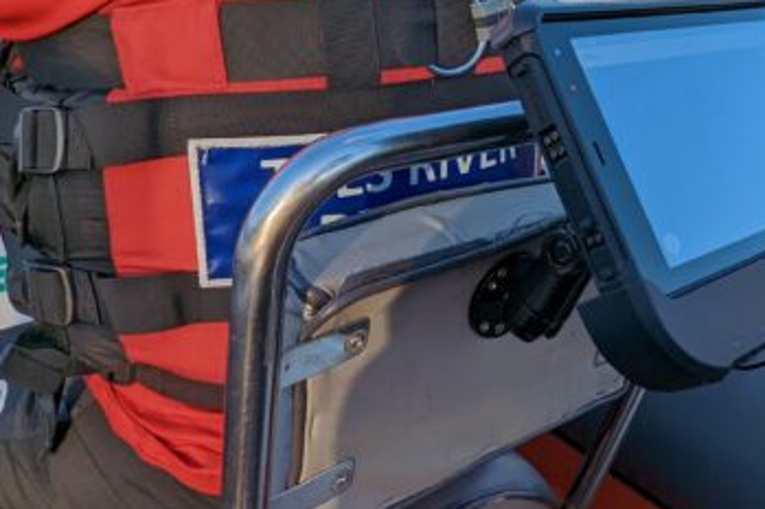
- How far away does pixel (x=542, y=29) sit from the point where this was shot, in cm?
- 58.2 cm
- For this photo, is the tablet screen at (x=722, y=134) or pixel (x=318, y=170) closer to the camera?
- pixel (x=318, y=170)
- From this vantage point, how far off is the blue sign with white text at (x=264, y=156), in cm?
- 73.6 cm
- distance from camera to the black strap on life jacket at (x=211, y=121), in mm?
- 734 mm
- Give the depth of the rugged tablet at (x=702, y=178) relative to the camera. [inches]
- 25.7 in
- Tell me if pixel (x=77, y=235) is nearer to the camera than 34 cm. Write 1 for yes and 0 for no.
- 0
